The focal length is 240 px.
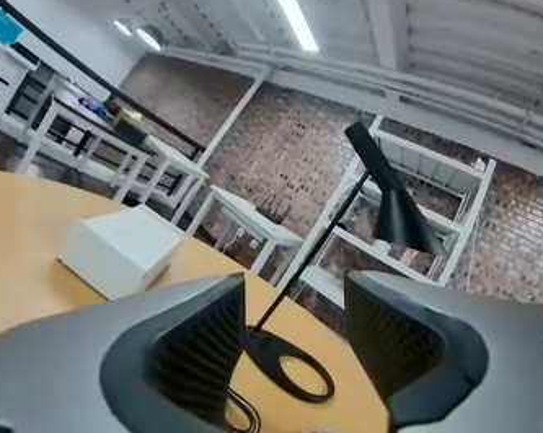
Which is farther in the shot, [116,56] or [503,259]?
[116,56]

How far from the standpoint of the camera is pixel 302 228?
2.59 m

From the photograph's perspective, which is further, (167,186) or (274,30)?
(167,186)

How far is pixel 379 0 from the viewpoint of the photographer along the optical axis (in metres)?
1.22

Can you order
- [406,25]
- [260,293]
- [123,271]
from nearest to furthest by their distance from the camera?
[123,271] < [260,293] < [406,25]

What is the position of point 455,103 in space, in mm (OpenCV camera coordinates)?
(1671, -933, 1688)

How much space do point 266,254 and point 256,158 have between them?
5.133 ft

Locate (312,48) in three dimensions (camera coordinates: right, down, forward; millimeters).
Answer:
(362, -1554, 1899)

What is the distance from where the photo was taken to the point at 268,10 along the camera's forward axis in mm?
2427

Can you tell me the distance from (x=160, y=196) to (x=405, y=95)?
328.3cm

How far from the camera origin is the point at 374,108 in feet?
7.90

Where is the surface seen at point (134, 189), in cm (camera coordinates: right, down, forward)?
(-167.3, -25.8, 286.6)

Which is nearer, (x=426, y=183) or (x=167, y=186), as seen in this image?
(x=426, y=183)

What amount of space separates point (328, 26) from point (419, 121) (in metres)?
1.51

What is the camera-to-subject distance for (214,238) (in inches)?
122.48

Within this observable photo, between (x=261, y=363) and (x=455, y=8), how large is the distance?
2.43 m

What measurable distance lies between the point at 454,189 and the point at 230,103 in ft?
10.67

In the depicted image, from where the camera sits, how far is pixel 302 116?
2859 mm

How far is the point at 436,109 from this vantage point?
81.35 inches

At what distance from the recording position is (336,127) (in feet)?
8.57

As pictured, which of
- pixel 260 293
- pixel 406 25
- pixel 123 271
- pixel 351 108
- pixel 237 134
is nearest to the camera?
pixel 123 271

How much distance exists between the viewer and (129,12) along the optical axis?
390.8 centimetres

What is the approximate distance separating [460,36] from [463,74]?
0.48m
